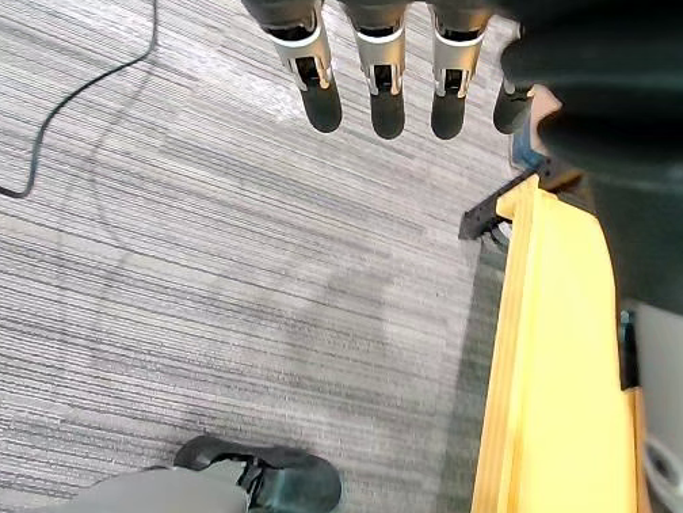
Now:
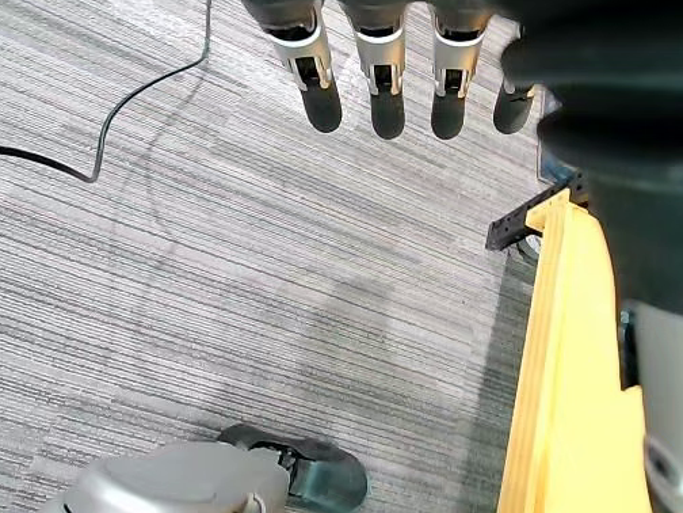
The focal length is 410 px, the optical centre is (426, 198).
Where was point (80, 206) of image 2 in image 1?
[17, 216]
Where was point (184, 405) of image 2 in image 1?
[141, 420]
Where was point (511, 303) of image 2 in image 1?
[486, 292]
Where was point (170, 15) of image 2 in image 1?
[112, 6]
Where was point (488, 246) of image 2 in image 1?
[461, 236]
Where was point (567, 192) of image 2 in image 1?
[535, 178]
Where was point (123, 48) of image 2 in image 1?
[61, 43]
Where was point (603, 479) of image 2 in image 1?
[579, 470]
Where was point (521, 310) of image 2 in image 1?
[495, 299]
